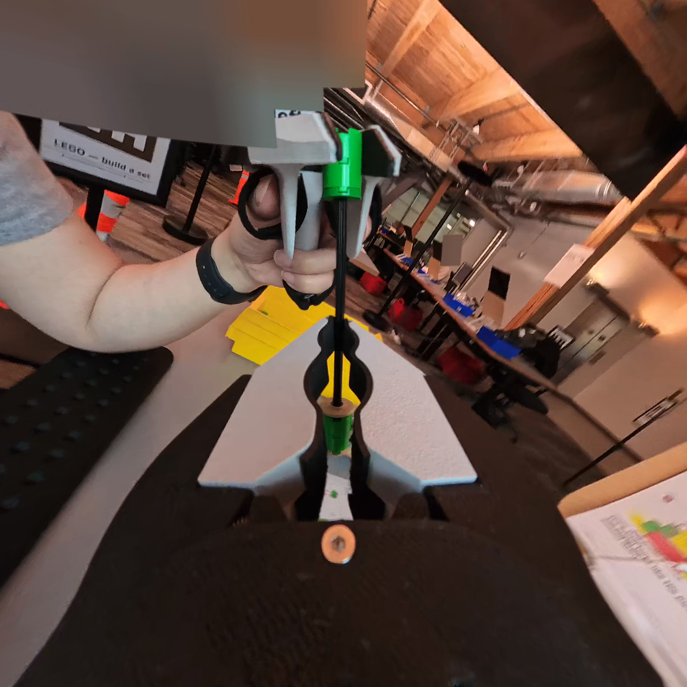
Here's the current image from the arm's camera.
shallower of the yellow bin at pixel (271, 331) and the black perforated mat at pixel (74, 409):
the black perforated mat
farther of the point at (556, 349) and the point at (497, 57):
the point at (556, 349)
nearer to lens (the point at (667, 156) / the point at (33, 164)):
the point at (33, 164)
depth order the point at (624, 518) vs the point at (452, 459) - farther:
the point at (624, 518)
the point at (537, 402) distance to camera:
270.4 centimetres
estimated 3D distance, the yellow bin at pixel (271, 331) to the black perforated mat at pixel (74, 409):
26.3 centimetres
